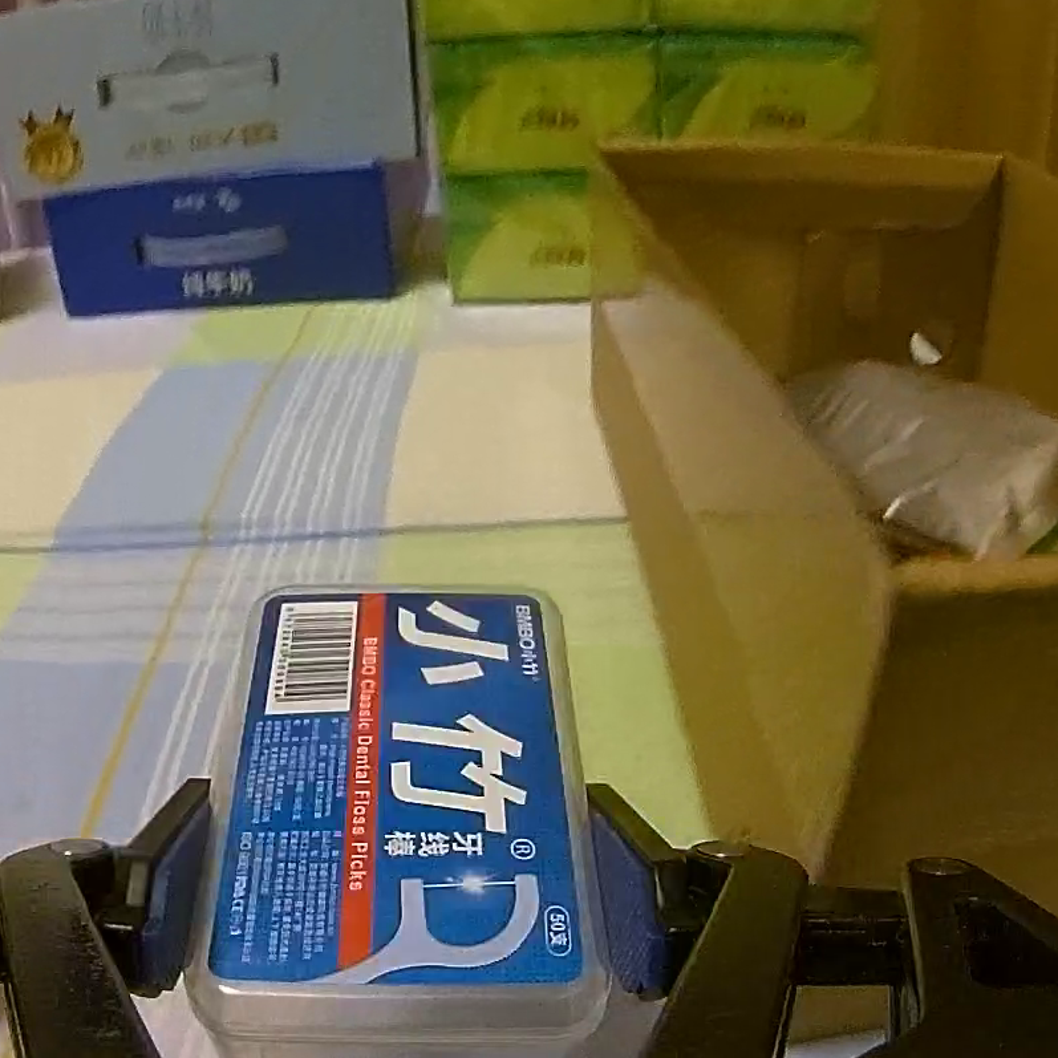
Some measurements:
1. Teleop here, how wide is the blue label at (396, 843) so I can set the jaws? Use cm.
approx. 4.1 centimetres
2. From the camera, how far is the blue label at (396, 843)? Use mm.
approx. 112 millimetres
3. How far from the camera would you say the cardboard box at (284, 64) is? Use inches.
approx. 20.6 inches
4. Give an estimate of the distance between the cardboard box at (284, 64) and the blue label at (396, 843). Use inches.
approx. 20.8 inches
